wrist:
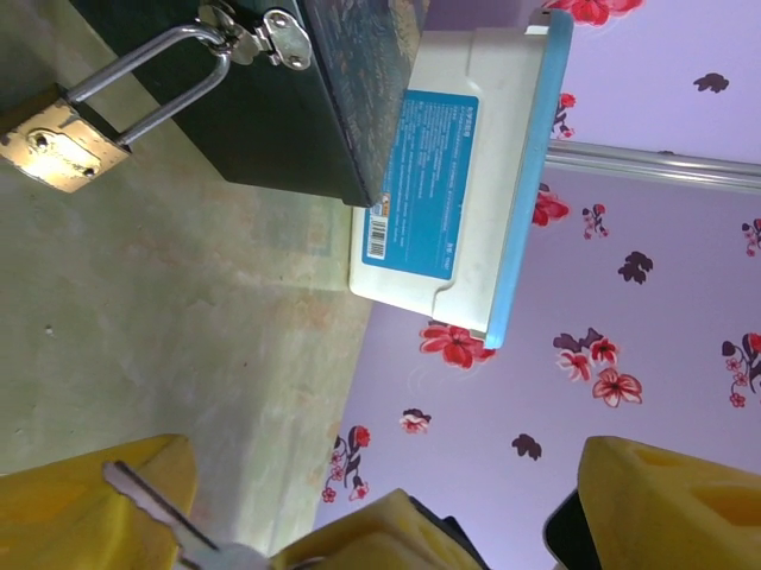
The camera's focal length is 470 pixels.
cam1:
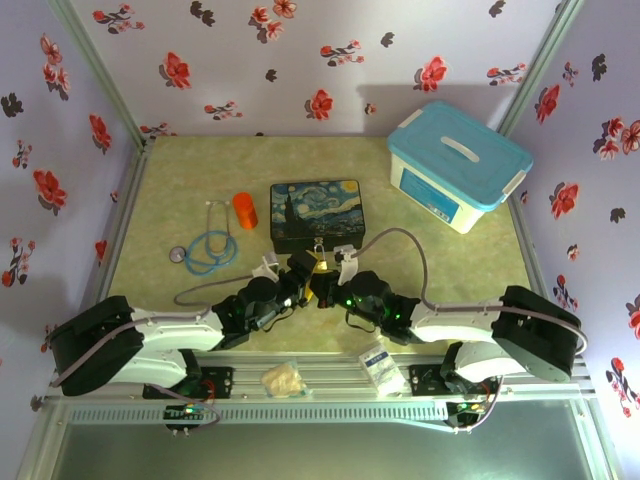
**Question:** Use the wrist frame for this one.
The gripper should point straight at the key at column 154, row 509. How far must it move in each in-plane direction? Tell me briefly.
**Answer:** 4.0 centimeters left and 0.0 centimeters down to line up with the key at column 154, row 509.

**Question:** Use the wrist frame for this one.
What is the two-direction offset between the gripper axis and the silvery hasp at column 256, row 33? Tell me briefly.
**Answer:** 4.0 centimeters left and 7.0 centimeters up, then it's aligned.

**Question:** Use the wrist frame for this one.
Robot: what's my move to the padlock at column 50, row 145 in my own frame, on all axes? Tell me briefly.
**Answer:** Estimate: 10.0 centimeters left, 4.2 centimeters up and 6.9 centimeters forward.

